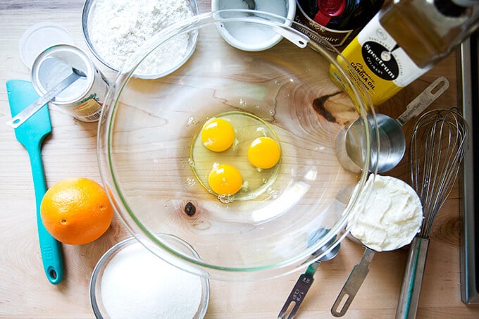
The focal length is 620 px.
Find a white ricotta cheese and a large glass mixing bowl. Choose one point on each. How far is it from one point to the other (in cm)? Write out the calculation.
White ricotta cheese: pixel (389, 215), depth ≈ 67.7 cm
Large glass mixing bowl: pixel (254, 110), depth ≈ 73.8 cm
Offset in the image plane ≈ 18.9 cm
Depth offset = 73.8 − 67.7 = 6.1 cm
Straight-line distance = √(offset in the image plane² + depth offset²) = √(18.9² + 6.1²) = 19.9 cm
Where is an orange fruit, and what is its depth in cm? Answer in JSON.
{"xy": [76, 210], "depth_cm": 65.7}
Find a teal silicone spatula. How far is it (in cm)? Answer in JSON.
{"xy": [33, 148], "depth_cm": 71.0}
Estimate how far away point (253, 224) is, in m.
0.71
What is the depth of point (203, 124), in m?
0.73
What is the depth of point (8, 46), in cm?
72.0
